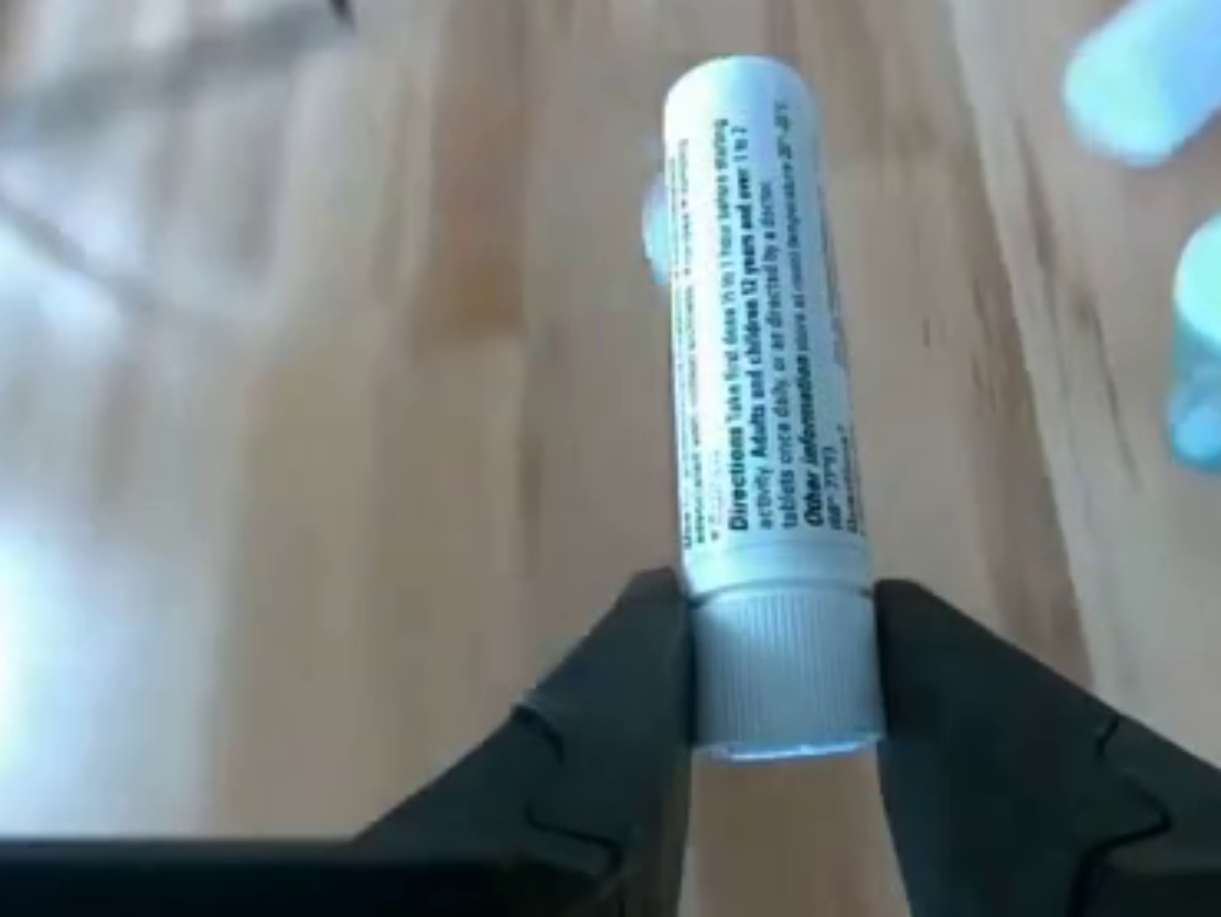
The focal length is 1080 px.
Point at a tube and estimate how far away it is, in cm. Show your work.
Position in the image: (762, 339)
Edges: (673, 415), (848, 400)
Apparent size = √((848 - 673)² + (415 - 400)²) = 176 px
Actual size ≈ 1.8 cm
Distance from the camera = focal length × actual size / apparent size = 1080 × 1.8 / 176 = 11.0 cm
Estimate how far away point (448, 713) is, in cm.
25.9
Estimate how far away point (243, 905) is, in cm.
3.4
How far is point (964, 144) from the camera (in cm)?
28.5
